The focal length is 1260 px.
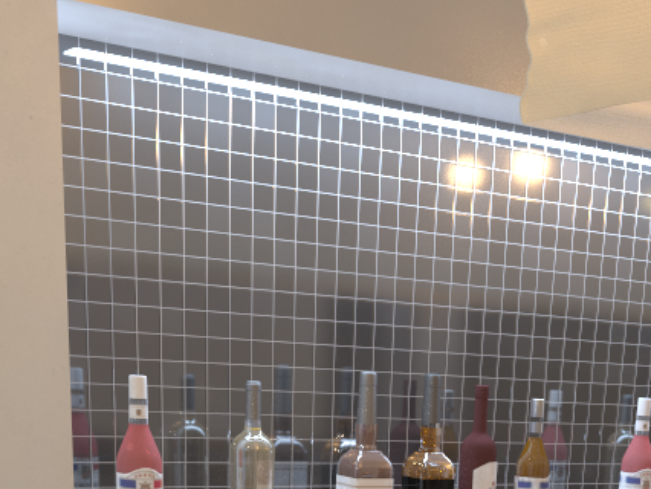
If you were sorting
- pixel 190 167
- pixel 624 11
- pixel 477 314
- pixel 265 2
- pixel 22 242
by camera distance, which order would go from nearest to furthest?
pixel 624 11
pixel 22 242
pixel 265 2
pixel 190 167
pixel 477 314

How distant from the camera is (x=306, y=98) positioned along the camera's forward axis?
4.89 ft

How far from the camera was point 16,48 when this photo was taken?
1.21m

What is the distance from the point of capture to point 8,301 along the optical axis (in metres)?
1.19

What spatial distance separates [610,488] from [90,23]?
847 mm

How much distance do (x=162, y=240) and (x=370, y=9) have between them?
0.29 metres

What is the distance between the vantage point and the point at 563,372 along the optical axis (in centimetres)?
166

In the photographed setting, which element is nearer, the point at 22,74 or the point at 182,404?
the point at 22,74

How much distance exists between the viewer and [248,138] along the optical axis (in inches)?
57.2

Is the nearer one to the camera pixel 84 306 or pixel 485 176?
pixel 84 306

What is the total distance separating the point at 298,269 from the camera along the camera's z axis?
148 cm

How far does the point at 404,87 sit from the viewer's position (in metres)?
1.48

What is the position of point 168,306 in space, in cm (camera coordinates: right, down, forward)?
(-16, 6, 140)

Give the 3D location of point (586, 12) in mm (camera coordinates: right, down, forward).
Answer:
(127, -104, 693)

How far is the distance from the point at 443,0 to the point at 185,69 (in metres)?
0.26

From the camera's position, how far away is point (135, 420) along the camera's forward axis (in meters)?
1.27

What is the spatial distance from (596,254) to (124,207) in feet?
2.03

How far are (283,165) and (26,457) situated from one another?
0.45m

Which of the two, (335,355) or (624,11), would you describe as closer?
(624,11)

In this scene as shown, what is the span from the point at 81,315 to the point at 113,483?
17 centimetres

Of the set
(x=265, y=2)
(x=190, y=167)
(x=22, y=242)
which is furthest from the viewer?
(x=190, y=167)

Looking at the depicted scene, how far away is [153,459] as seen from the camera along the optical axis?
126 cm

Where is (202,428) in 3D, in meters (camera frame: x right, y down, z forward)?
(-0.14, 0.19, 1.41)
